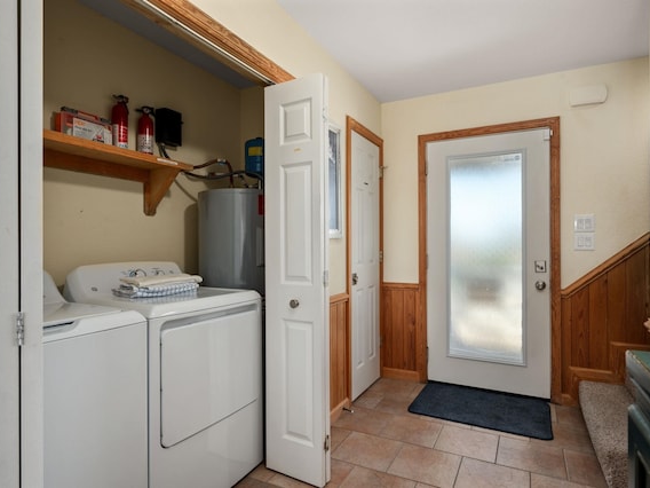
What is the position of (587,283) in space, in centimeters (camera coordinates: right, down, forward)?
(192, 29, 281)

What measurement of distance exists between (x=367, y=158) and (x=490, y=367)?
6.47ft

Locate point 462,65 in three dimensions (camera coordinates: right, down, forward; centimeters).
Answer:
(100, -129, 283)

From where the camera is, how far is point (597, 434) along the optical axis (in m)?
2.02

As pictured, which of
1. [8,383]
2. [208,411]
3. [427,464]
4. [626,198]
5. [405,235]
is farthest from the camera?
[405,235]

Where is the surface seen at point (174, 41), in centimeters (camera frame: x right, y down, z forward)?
(-92, -124, 247)

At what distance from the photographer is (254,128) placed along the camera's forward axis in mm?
3113

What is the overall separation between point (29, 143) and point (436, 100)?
10.0ft

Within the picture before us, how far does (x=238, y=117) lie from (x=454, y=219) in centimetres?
194

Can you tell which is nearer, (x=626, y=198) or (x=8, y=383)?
(x=8, y=383)

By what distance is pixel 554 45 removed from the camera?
251 centimetres

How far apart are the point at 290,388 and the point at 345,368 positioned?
0.90 m

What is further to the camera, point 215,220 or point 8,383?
point 215,220

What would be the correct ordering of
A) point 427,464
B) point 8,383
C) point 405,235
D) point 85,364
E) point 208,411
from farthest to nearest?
point 405,235, point 427,464, point 208,411, point 85,364, point 8,383

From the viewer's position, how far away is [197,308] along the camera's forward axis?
1772mm

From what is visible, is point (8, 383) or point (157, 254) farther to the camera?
point (157, 254)

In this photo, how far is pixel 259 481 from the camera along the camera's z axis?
202cm

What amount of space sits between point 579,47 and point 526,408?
98.8 inches

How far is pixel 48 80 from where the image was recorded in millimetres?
1979

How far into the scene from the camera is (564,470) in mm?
2058

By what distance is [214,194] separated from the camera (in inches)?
92.1

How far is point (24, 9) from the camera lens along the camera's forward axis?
0.98m

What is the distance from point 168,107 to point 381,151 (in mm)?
1801
